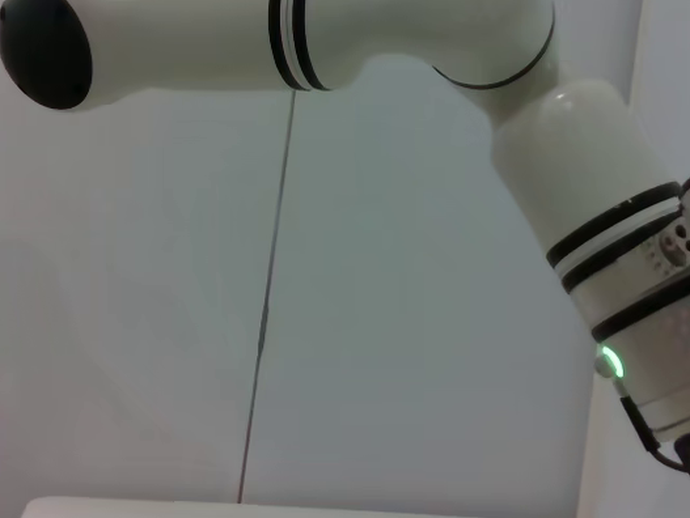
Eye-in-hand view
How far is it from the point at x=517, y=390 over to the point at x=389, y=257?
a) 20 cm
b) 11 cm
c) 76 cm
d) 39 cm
a
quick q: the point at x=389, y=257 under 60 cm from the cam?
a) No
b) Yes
a
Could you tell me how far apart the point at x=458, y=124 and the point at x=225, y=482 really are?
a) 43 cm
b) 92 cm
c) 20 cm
a
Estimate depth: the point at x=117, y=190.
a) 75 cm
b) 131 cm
a
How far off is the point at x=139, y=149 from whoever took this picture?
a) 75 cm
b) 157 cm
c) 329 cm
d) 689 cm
a
